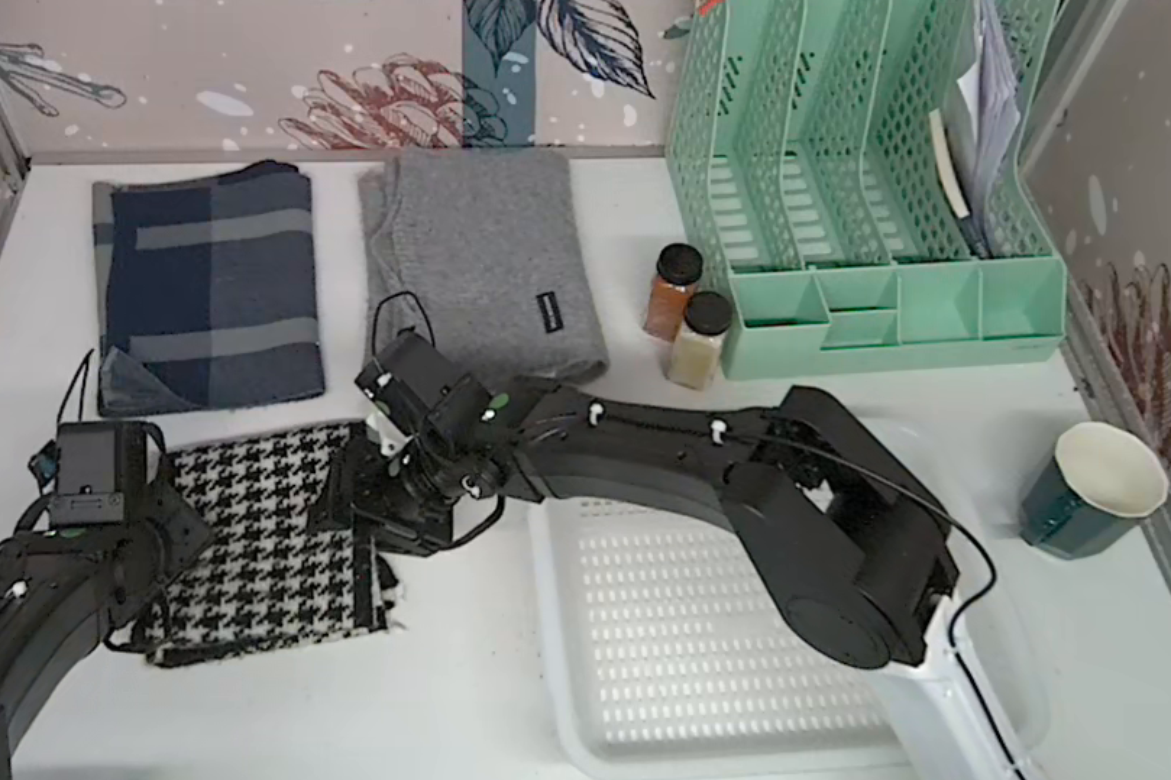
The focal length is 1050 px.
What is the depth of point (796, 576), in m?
0.543
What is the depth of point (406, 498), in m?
0.819
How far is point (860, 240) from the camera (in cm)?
108.3
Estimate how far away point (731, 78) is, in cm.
116.6
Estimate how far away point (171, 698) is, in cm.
85.2
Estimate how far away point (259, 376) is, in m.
1.027
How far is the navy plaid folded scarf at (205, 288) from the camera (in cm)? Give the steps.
Real size ≈ 23.0 cm
Edges: (94, 296), (316, 281)
Size in the image = sqrt((316 - 94)^2 + (296 - 281)^2) = 223 px
Distance = focal length * real size / size in the image = 1050 * 23.0 / 223 = 108.3 cm
